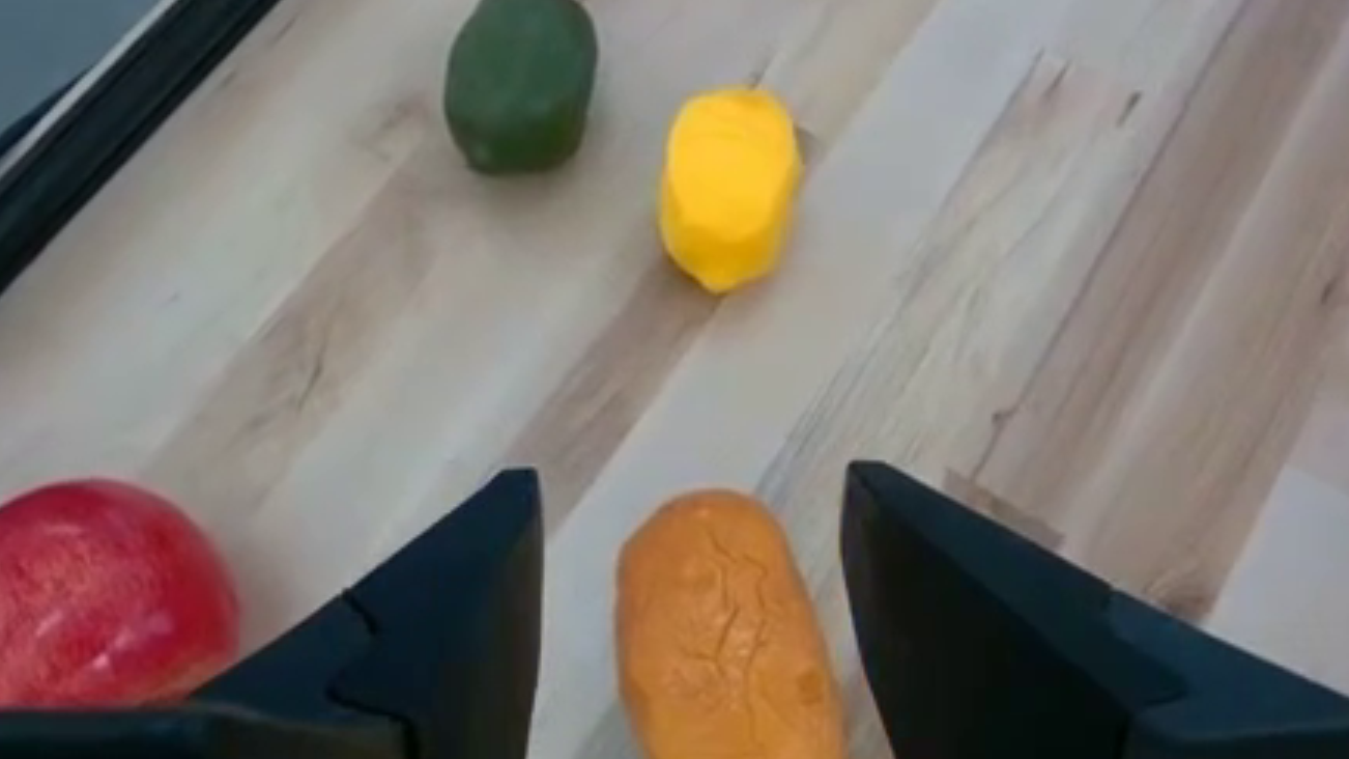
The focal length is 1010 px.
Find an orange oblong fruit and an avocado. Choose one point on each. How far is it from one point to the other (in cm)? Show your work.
Orange oblong fruit: at (728, 682), depth ≈ 25.3 cm
Avocado: at (520, 51), depth ≈ 34.3 cm
Offset in the image plane ≈ 19.4 cm
Depth offset = 34.3 − 25.3 = 9.0 cm
Distance = √(offset in the image plane² + depth offset²) = √(19.4² + 9.0²) = 21.4 cm
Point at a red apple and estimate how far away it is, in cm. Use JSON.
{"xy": [79, 611], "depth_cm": 25.7}
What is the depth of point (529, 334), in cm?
35.1
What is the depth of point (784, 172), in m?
0.32
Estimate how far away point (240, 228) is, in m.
0.38
